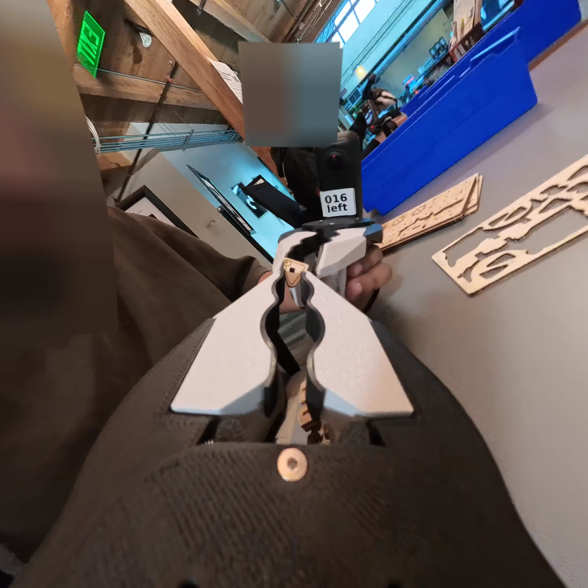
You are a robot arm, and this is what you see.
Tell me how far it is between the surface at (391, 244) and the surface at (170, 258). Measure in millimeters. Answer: roughly 349 millimeters
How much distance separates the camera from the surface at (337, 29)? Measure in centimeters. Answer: 492.3 centimeters or so.
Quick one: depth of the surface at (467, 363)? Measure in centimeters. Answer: I'd estimate 15.7 centimeters.
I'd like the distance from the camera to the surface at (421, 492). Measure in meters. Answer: 0.046 meters, roughly.
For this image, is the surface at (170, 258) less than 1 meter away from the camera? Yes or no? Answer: yes
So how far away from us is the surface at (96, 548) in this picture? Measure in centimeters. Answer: Maybe 4.0 centimeters.
